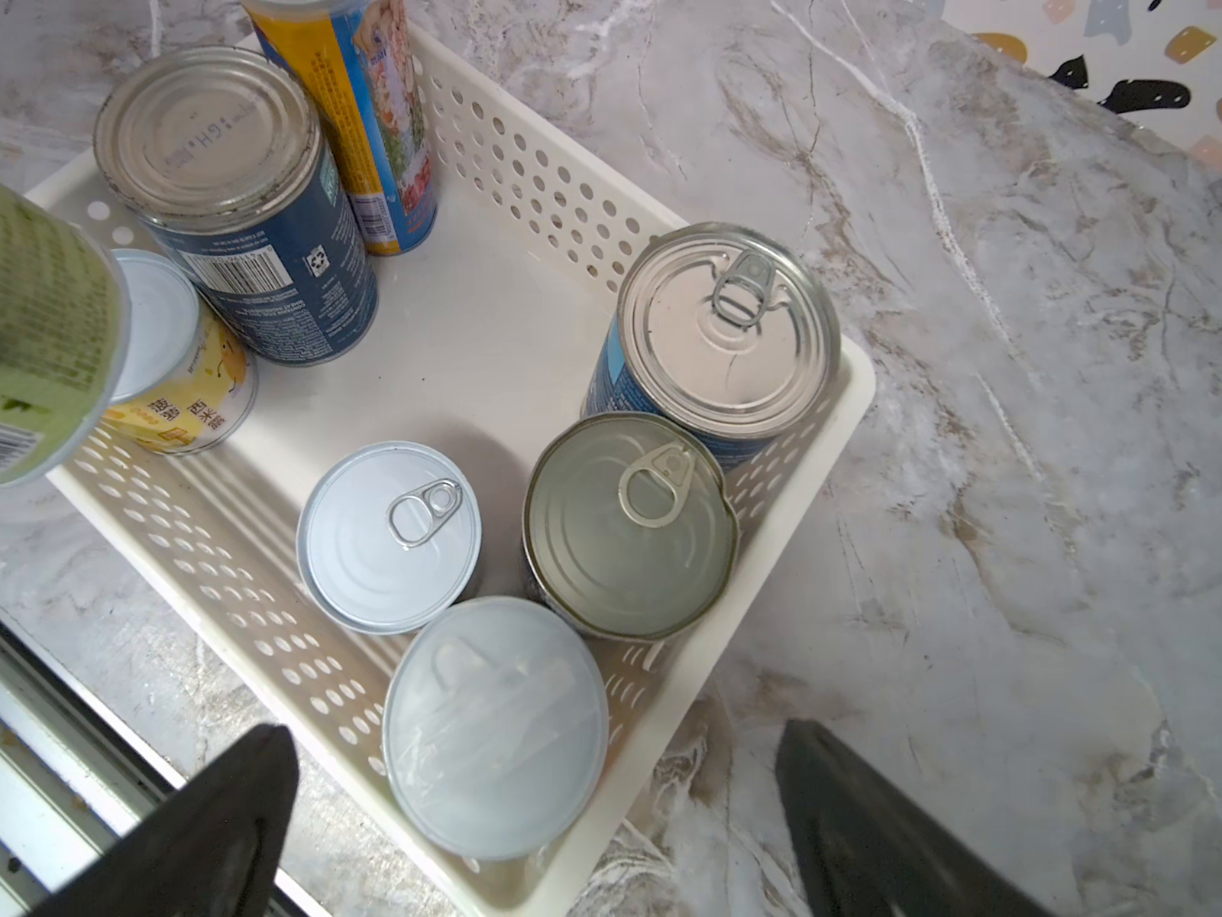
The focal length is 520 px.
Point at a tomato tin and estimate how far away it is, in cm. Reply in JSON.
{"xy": [630, 523], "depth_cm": 17.5}
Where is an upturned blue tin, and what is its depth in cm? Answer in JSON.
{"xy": [205, 134], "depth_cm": 20.5}
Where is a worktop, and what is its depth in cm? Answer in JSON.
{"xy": [1007, 396], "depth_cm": 32.3}
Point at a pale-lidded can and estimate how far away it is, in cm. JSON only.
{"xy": [494, 725], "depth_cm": 16.9}
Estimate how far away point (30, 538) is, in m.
0.262
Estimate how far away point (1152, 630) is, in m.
0.287
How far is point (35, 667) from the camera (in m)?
0.247
